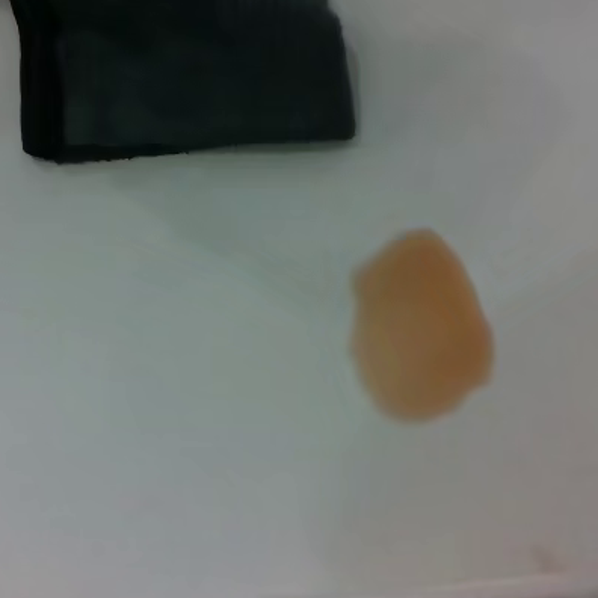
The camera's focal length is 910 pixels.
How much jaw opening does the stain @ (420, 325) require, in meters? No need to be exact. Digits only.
0.04
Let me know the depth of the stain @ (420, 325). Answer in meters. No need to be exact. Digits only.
0.25
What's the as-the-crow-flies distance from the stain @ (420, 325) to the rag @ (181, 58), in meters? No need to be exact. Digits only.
0.11
